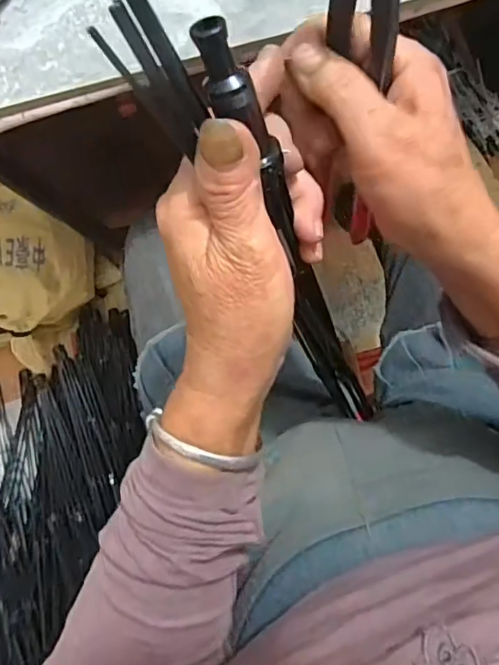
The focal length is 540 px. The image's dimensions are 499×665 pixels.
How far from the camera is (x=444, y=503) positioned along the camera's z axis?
1.083 ft

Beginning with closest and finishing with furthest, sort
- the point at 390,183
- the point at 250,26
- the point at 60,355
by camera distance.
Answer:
the point at 390,183 < the point at 250,26 < the point at 60,355

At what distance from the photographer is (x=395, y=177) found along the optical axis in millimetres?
216

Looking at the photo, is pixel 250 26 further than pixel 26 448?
No

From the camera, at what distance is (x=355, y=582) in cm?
28.5

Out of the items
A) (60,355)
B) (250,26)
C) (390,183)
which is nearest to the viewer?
(390,183)

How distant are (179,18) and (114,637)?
35.7 cm

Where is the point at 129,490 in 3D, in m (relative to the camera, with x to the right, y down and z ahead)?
(-0.056, 0.069, 0.274)

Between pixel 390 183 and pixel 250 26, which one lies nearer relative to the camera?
pixel 390 183

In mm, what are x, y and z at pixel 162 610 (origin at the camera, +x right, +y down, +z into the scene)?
(-39, 119, 276)

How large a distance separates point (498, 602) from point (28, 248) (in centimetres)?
88.7

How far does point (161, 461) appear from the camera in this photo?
0.839 feet

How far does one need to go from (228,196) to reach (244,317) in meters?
0.050

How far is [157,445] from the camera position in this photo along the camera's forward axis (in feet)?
0.850

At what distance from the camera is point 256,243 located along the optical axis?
207 mm

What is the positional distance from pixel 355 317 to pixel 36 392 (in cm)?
60.8

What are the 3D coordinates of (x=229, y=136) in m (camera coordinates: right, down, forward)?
(-0.007, -0.069, 0.176)

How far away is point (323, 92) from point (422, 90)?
42 mm

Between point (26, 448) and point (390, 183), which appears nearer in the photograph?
point (390, 183)

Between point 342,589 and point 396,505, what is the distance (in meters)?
0.069

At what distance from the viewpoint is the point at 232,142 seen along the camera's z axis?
17.9 cm

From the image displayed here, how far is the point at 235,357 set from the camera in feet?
0.758

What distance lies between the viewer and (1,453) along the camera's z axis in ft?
3.586
